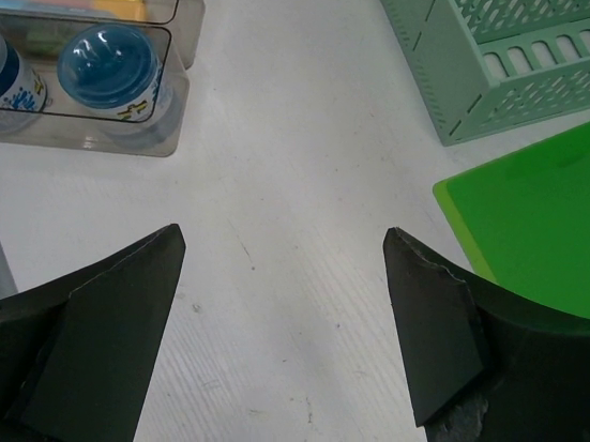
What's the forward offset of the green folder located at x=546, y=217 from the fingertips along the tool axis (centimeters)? 10.6 cm
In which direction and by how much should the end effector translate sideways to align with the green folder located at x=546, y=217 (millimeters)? 195 mm to the right
